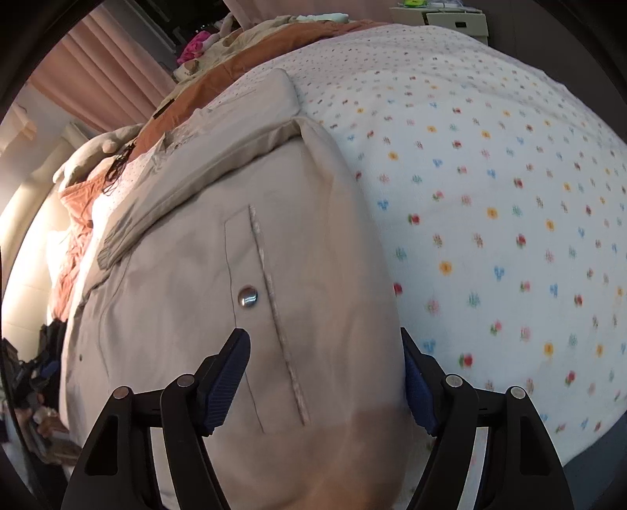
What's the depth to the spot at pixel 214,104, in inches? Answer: 20.2 in
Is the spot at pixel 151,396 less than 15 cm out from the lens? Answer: yes
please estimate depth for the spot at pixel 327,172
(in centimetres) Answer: 14.2 cm
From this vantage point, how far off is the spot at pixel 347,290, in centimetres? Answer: 10.3 cm
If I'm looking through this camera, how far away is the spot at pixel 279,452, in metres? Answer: 0.099 m
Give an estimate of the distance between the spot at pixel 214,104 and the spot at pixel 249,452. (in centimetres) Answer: 74.1 cm
